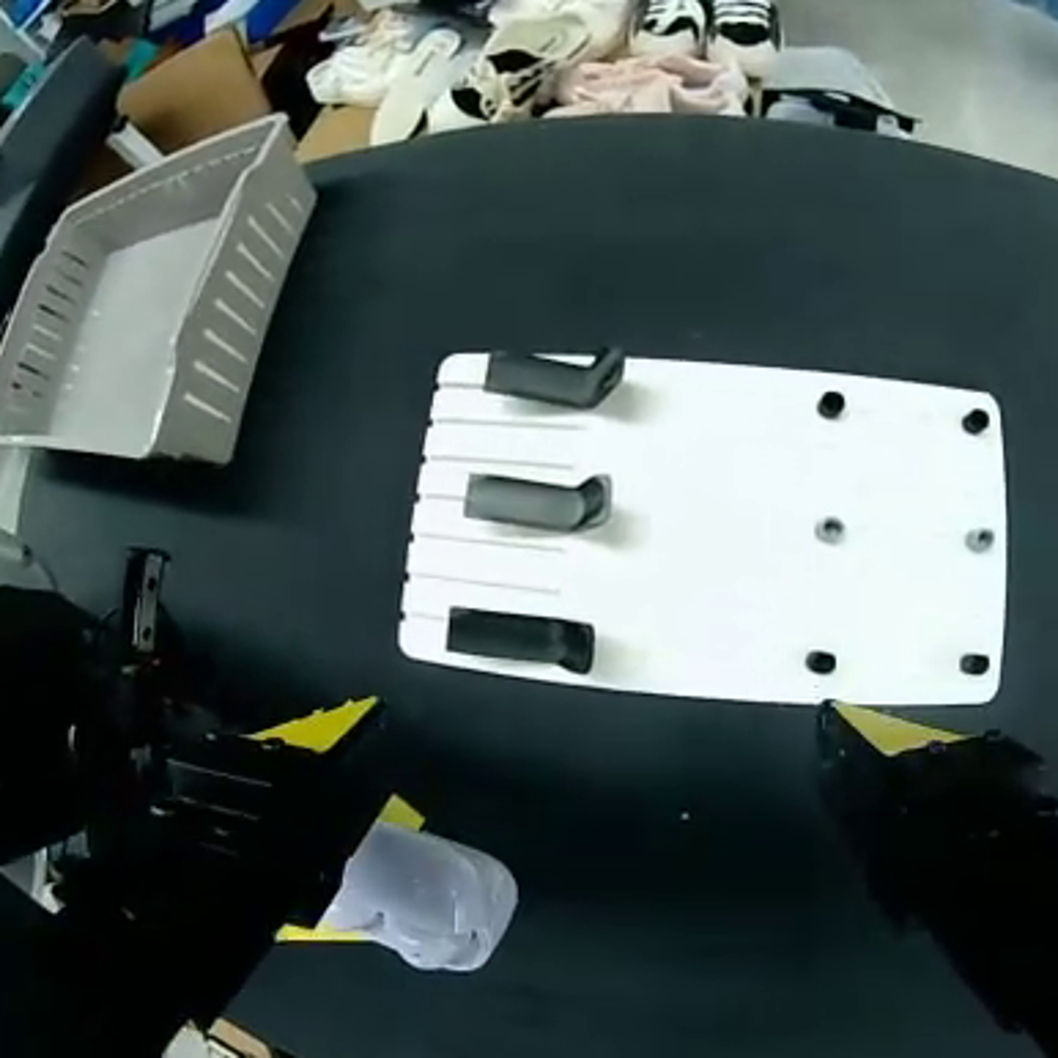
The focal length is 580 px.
* **true width of the white board:** 15.9 centimeters.
* **the white board distance from lens:** 26.2 centimeters.
